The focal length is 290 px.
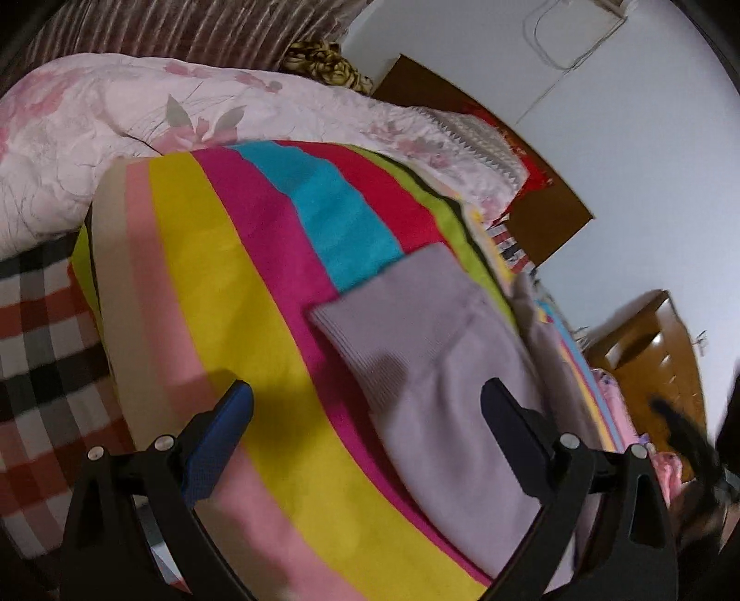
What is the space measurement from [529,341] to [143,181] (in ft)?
1.166

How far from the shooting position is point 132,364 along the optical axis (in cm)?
9.6

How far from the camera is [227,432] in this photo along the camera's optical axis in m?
0.083

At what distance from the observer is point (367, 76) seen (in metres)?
1.422

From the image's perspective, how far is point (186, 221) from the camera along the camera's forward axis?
143 mm

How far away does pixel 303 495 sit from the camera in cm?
9.8

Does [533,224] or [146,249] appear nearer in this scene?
[146,249]

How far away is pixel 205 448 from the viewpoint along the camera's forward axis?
0.221ft

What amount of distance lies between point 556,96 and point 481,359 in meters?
1.614

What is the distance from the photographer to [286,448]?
0.107m

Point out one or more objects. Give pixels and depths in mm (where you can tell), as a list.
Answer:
- floral quilt (138, 110)
- brown wooden headboard (656, 351)
- lilac pants (443, 370): 156 mm

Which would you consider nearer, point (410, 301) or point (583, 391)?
point (410, 301)

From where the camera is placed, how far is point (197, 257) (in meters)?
0.134

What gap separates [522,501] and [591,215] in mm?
1488

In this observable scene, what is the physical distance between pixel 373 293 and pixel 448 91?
5.343 ft

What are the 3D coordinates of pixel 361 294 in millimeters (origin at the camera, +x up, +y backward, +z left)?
(6, -166, 4)

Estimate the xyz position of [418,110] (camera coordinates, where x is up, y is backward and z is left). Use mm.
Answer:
(880, -1064, -227)

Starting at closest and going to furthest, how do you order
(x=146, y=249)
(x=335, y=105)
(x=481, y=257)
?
(x=146, y=249)
(x=481, y=257)
(x=335, y=105)
